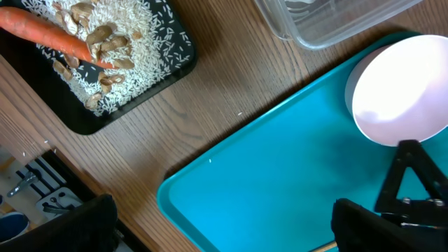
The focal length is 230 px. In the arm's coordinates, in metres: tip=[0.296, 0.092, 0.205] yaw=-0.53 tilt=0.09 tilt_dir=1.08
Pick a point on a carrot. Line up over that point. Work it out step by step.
Carrot: at (31, 28)
Where the gripper would land: (225, 93)
Error right in the picture: about -0.213 m
Error up in the picture: about 0.077 m
Picture right, in the arm's axes = (cos(yaw), sin(yaw)) = (cos(-0.53), sin(-0.53)) = (0.863, -0.506)
Picture up, in the arm's axes = (-sin(yaw), cos(yaw)) = (0.506, 0.863)
Move = error right * picture right + error up * picture up = -0.213 * (0.863, -0.506) + 0.077 * (0.506, 0.863) = (-0.145, 0.174) m
Goal = tip + move = (0.296, 0.092) + (-0.145, 0.174) = (0.151, 0.266) m
Length of the move = sqrt((-0.145)^2 + 0.174^2) = 0.226 m
Lined up before moving (within 0.02 m)? 0.226 >= 0.02, so no
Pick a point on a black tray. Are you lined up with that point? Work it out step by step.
Black tray: at (21, 52)
Where the gripper would land: (225, 93)
Error right in the picture: about -0.249 m
Error up in the picture: about 0.050 m
Picture right, in the arm's axes = (cos(yaw), sin(yaw)) = (cos(-0.53), sin(-0.53)) = (0.863, -0.506)
Picture up, in the arm's axes = (-sin(yaw), cos(yaw)) = (0.506, 0.863)
Move = error right * picture right + error up * picture up = -0.249 * (0.863, -0.506) + 0.050 * (0.506, 0.863) = (-0.190, 0.169) m
Goal = tip + move = (0.296, 0.092) + (-0.190, 0.169) = (0.106, 0.261) m
Length of the move = sqrt((-0.190)^2 + 0.169^2) = 0.254 m
Lined up (within 0.02 m)? 0.254 >= 0.02, so no
